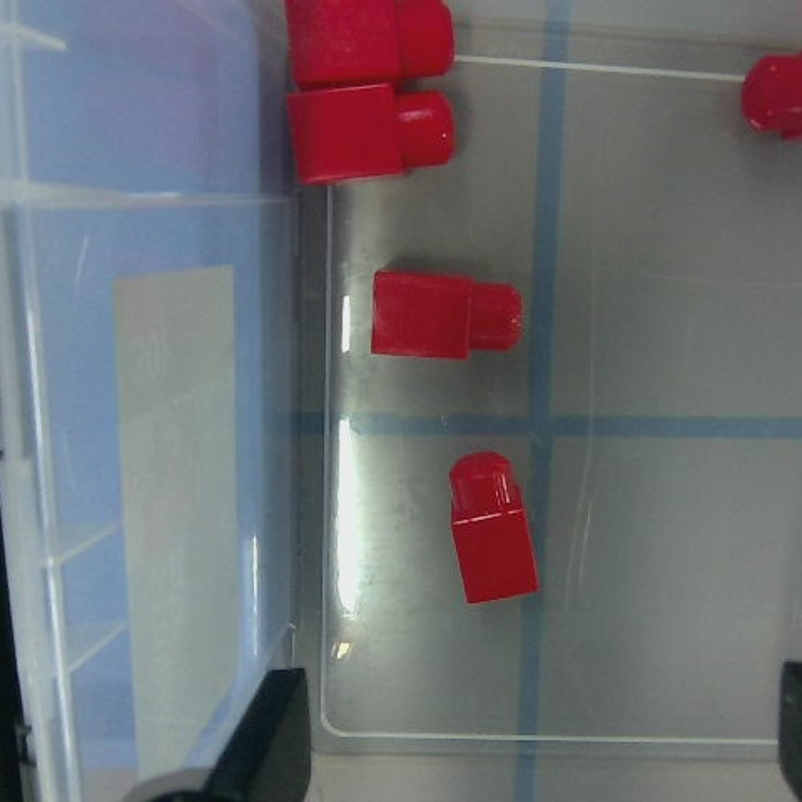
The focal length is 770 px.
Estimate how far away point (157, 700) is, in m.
0.219
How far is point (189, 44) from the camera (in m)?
0.209
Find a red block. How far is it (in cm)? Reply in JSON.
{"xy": [492, 533], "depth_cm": 31.2}
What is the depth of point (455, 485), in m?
0.320
